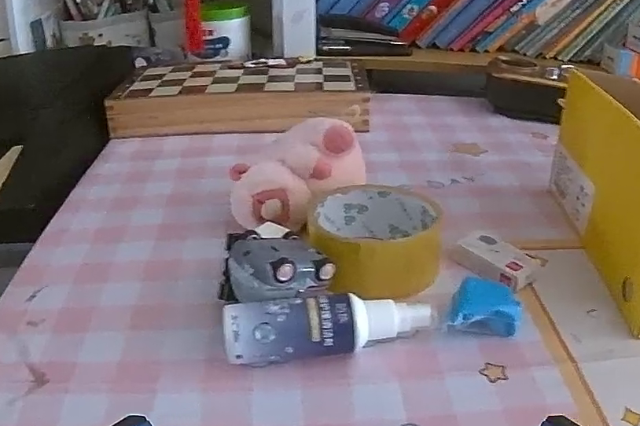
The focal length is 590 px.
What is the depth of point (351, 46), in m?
0.726
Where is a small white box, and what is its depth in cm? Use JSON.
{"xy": [489, 257], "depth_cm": 38.9}
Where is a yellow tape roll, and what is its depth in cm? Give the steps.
Position in the image: (384, 257)
Edge pixels: (309, 242), (440, 242)
Size in the image = 440 - 309 = 131 px
True size ≈ 8.3 cm
Depth = focal length * true size / size in the image = 590 * 8.3 / 131 = 37.4 cm
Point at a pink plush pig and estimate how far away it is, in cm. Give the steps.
Position in the image: (318, 157)
Edge pixels: (234, 217), (356, 139)
Size in the image = sqrt((356 - 234)^2 + (217 - 139)^2) = 145 px
True size ≈ 10.3 cm
Depth = focal length * true size / size in the image = 590 * 10.3 / 145 = 41.9 cm
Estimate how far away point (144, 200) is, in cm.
47.7
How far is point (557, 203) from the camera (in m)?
0.486
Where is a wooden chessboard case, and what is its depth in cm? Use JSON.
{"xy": [214, 97], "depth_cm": 57.3}
